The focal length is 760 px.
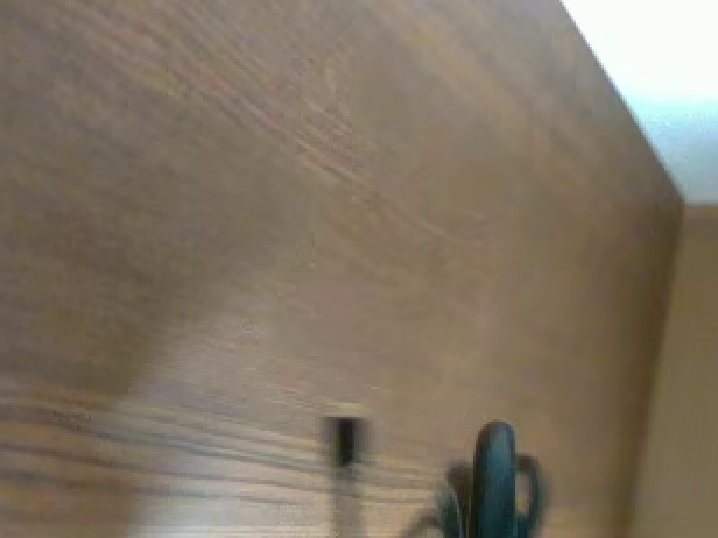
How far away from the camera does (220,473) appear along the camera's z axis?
377 millimetres

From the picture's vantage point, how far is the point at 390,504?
48.6 centimetres

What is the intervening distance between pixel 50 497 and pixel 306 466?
0.144 metres

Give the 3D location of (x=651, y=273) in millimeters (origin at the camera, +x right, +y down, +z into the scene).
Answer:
(362, 4, 895)

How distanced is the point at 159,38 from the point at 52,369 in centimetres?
14.1

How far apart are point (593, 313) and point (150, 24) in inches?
21.12

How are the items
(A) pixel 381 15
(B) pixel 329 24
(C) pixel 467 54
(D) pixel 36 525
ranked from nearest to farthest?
(D) pixel 36 525
(B) pixel 329 24
(A) pixel 381 15
(C) pixel 467 54

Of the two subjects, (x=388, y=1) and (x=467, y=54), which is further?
(x=467, y=54)

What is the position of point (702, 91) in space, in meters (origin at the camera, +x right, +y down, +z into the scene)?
(0.340, -0.178, 0.717)

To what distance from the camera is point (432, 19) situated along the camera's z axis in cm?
49.3

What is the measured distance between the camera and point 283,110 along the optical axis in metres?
0.399

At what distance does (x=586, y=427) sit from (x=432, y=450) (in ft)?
0.982

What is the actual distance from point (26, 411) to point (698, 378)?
2.793 ft

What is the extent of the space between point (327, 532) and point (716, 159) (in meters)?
0.671

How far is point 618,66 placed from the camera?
714 millimetres

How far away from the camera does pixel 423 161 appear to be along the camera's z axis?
0.496 m

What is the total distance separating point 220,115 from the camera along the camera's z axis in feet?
1.207

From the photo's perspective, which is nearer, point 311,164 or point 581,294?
point 311,164

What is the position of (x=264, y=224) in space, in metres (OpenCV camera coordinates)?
(-0.044, -0.021, 0.392)

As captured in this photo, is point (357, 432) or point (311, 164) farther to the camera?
point (357, 432)

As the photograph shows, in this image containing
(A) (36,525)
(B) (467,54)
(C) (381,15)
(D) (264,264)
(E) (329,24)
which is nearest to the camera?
(A) (36,525)

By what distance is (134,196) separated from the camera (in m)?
0.336

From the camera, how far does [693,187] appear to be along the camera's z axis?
95.0 centimetres
